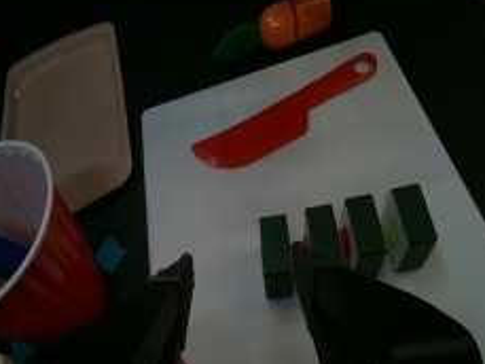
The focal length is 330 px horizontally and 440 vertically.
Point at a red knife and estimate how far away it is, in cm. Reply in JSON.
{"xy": [276, 119], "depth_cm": 29.5}
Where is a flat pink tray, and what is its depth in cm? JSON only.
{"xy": [60, 106], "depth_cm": 35.2}
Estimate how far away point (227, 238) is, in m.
0.259
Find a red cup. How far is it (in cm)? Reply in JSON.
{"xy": [18, 233], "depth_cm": 23.9}
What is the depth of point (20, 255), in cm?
21.8
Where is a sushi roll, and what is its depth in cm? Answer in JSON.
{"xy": [348, 240], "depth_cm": 21.6}
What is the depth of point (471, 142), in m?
0.258
